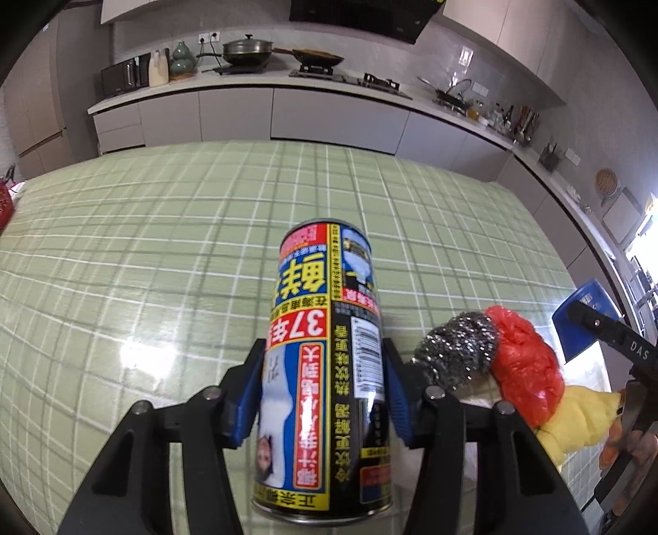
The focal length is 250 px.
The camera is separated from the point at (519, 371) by 13 cm.
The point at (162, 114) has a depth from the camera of 102 cm.
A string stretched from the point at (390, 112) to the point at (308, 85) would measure 47 cm.
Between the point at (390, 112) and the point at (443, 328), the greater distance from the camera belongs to the point at (390, 112).
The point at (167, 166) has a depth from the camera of 26 cm.
